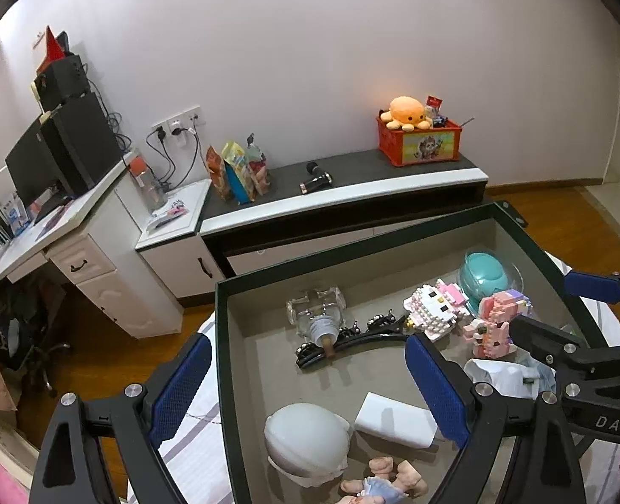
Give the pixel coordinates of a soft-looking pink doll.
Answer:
(368, 497)

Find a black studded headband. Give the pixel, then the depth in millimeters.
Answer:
(353,340), 192 millimeters

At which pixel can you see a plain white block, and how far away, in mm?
[395,420], 121 mm

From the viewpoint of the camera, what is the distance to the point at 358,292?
0.231 meters

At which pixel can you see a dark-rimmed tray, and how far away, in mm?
(223,365), 155 mm

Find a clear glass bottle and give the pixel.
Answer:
(316,314)

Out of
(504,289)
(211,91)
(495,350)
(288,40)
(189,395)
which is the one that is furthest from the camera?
(211,91)

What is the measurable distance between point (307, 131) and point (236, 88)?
0.357 m

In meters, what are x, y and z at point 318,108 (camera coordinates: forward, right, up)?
(0.985, 0.039, 0.602)

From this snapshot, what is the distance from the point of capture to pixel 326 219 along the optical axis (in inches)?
38.36

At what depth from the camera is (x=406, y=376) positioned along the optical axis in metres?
0.172

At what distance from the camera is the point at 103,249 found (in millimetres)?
694

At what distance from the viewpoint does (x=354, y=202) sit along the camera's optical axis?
884 millimetres

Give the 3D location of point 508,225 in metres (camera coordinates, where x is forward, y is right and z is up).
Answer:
(0.200, 0.193, 0.028)

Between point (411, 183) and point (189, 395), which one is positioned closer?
point (189, 395)

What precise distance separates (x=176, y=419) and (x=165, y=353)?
1.195 meters

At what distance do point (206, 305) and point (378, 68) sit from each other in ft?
4.358

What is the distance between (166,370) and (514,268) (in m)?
0.283

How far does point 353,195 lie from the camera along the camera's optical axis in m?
0.883

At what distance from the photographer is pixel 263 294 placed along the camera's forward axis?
0.215m

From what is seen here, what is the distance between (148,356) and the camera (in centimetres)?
100.1

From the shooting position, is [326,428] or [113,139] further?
[113,139]
